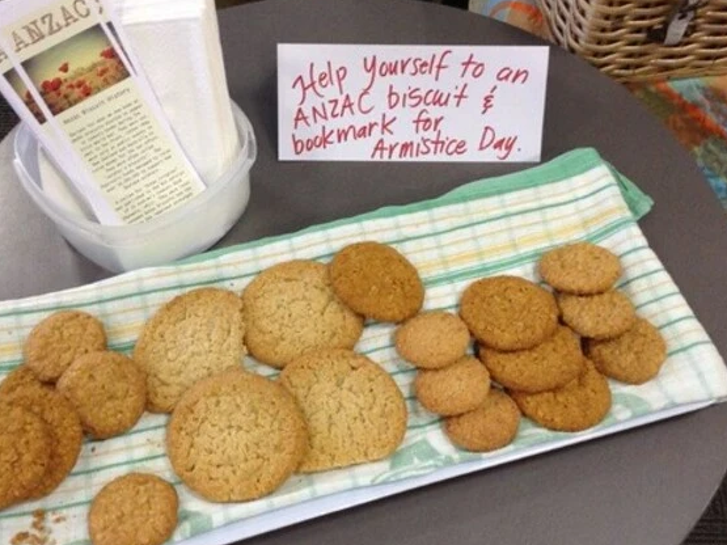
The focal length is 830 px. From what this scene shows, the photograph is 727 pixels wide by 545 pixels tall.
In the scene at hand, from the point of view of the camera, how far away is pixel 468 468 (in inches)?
27.1

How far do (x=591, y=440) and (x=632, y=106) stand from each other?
41cm

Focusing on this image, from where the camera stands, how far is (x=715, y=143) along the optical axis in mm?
1079

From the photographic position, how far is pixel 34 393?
0.68 meters

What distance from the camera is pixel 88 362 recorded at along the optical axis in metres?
0.70

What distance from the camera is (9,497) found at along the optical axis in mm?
627

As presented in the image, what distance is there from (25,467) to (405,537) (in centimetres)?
30

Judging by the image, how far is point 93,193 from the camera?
0.74m

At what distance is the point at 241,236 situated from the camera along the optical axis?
848 millimetres

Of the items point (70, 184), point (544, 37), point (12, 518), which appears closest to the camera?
point (12, 518)

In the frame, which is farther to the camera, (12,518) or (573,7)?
(573,7)

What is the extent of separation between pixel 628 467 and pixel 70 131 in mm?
553

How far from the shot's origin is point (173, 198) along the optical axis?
78 centimetres

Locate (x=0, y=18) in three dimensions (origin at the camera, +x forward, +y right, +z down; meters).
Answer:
(0.64, -0.28, -0.19)

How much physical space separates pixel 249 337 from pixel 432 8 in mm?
508

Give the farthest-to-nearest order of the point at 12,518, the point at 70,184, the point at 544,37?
the point at 544,37, the point at 70,184, the point at 12,518

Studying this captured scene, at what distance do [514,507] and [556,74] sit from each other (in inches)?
19.9

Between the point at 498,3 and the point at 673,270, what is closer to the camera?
the point at 673,270

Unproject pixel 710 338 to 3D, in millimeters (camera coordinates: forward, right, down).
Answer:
(774, 322, 62)

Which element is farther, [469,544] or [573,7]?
[573,7]

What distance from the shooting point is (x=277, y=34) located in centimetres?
101

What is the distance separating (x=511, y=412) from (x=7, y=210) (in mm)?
557

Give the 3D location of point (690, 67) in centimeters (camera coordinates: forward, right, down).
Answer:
(96, 37, -23)
